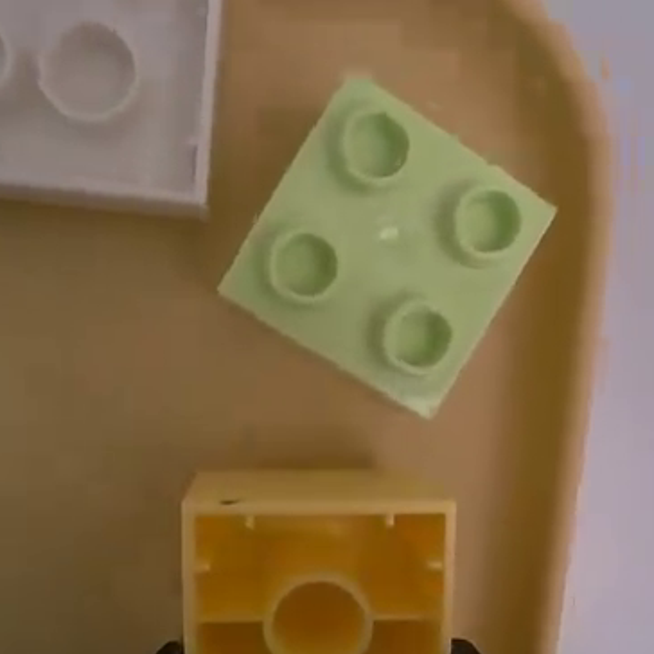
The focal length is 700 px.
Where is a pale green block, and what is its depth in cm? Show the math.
Location: (390, 243)
Opposite edges: (323, 354), (454, 139)
Size in the image = √((454 - 323)² + (354 - 139)²) = 252 px
True size ≈ 3.1 cm
Depth = focal length × true size / size in the image = 700 × 3.1 / 252 = 8.6 cm
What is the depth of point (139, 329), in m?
0.104
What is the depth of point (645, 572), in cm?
11.8
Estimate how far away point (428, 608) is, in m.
0.084
